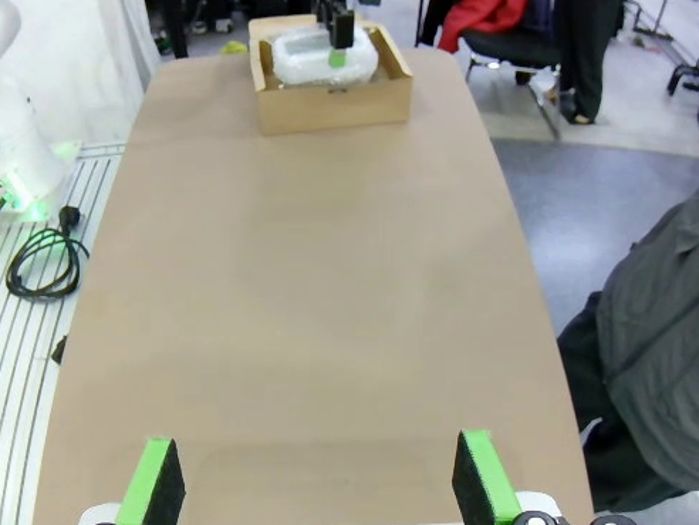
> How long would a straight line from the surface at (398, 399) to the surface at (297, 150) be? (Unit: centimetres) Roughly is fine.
42
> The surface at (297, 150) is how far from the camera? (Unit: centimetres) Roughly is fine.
79
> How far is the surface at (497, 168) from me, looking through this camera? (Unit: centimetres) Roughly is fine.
77
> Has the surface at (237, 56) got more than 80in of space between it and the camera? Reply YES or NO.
NO.
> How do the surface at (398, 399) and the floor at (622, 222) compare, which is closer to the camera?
surface at (398, 399)
